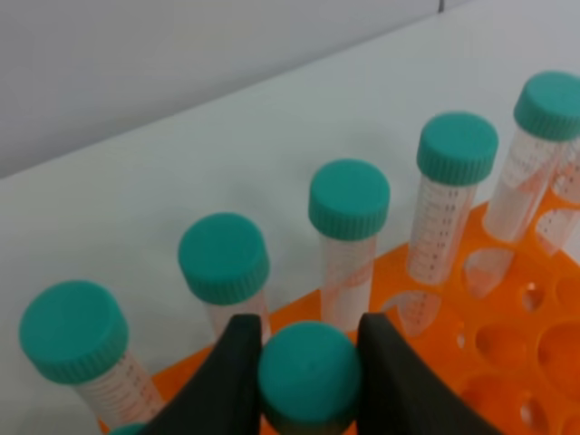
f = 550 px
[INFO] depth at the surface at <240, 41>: 0.33 metres
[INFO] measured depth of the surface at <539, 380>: 0.18 metres
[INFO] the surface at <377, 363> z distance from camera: 0.10 metres
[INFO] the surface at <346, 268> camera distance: 0.16 metres
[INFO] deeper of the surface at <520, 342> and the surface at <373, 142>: The surface at <373, 142>
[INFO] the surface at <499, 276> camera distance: 0.21 metres
